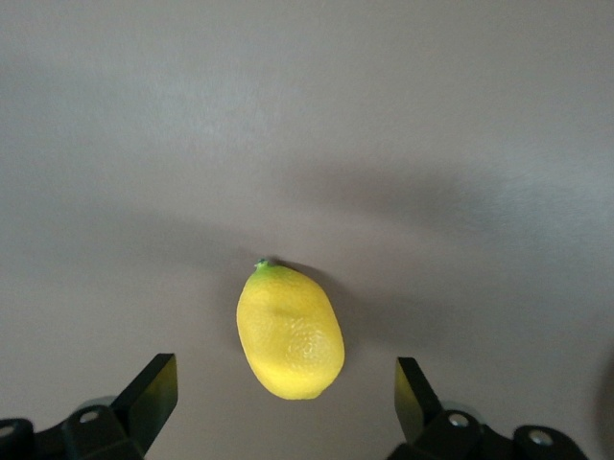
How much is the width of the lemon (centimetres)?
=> Just about 6.0 cm.
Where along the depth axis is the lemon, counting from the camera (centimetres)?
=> 21.2 cm or so.
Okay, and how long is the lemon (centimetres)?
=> That's around 9.1 cm.
